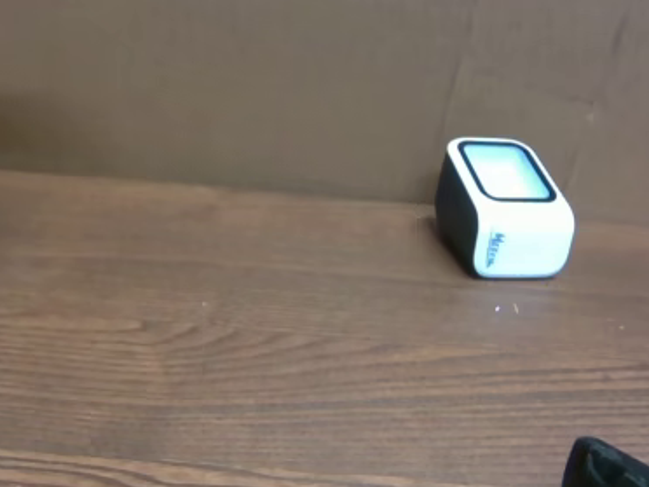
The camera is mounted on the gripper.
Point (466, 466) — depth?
12.6 in
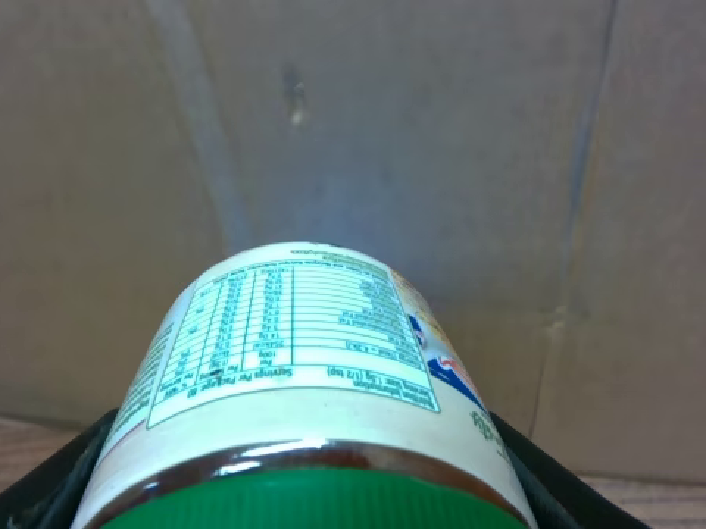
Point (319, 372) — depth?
2.7 in
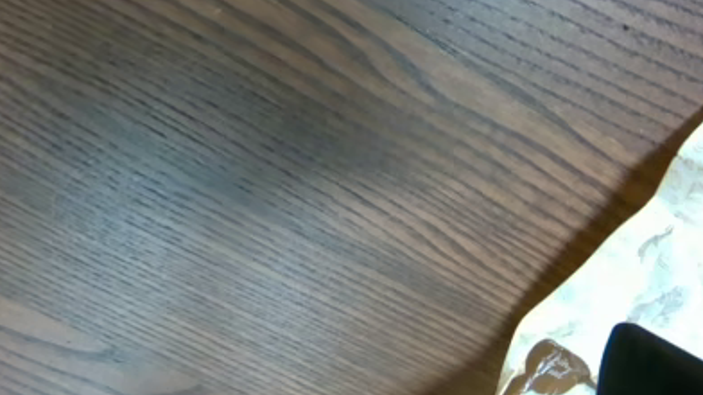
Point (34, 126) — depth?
7.2 in
